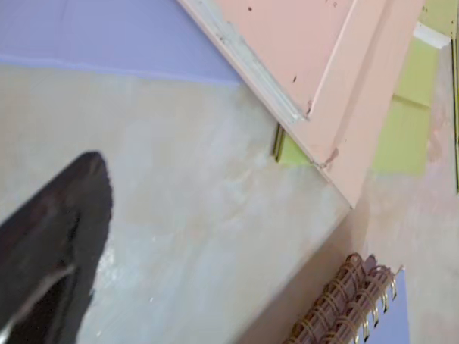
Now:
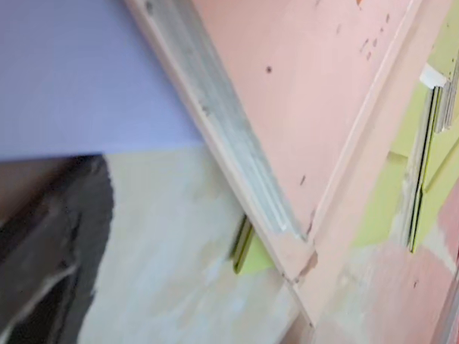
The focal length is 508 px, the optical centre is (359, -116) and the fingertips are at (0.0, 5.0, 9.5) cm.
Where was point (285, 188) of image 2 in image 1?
[283, 84]
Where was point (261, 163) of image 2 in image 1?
[261, 66]
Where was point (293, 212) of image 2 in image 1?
[295, 102]
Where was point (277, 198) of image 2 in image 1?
[281, 92]
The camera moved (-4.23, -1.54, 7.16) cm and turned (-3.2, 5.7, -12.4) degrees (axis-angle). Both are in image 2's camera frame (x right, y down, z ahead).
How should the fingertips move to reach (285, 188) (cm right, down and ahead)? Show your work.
Match in image 1: (283, 84)
Lens distortion: small
Corrected for the turn = (283, 84) rotated by (3.2, -5.7, 12.4) degrees = (194, 30)
Disparity in y = 30 - 188 = -158 px
Pixels from centre = 30 - (-116) = 146 px
Depth = (focal length × move down - pixels from centre × move ahead) / disparity = (508 × (-1.54) - 146 × 7.16) / (-158) = (-782.32 - 1045.36) / (-158) = -1827.68 / (-158) = 11.6 cm
Right of the camera ≈ -1.7 cm
Down from the camera ≈ 6.5 cm
Offset = (right, down, depth) - fingertips = (-1.7, 6.5, 11.6) - (0.0, 5.0, 9.5) = (-1.7, 1.5, 2.1) cm
Would closing now pinch that exact spot? no
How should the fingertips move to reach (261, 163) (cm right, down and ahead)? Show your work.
Match in image 1: (261, 66)
Lens distortion: small
Corrected for the turn = (261, 66) rotated by (3.2, -5.7, 12.4) degrees = (175, 9)
Disparity in y = 9 - 163 = -154 px
Pixels from centre = 9 - (-116) = 125 px
Depth = (focal length × move down - pixels from centre × move ahead) / disparity = (508 × (-1.54) - 125 × 7.16) / (-154) = (-782.32 - 895) / (-154) = -1677.32 / (-154) = 10.9 cm
Right of the camera ≈ -2.1 cm
Down from the camera ≈ 5.6 cm
Offset = (right, down, depth) - fingertips = (-2.1, 5.6, 10.9) - (0.0, 5.0, 9.5) = (-2.1, 0.6, 1.4) cm
Would closing now pinch that exact spot? maybe
